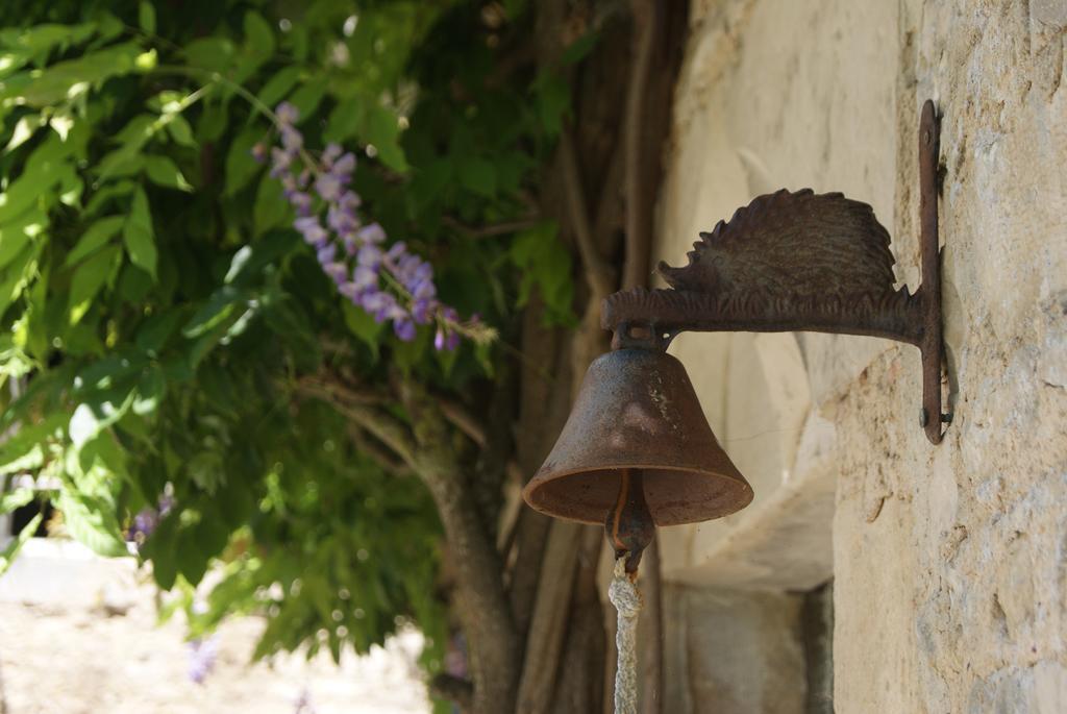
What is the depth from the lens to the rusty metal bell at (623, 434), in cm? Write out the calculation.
Opposite edges: (524, 491), (753, 491)
True span across the view ~ 10.7 cm
Apparent span = 753 - 524 = 229 px
Focal length ~ 3450 px
Depth = focal length * true span / apparent span = 3450 * 10.7 / 229 = 161.2 cm
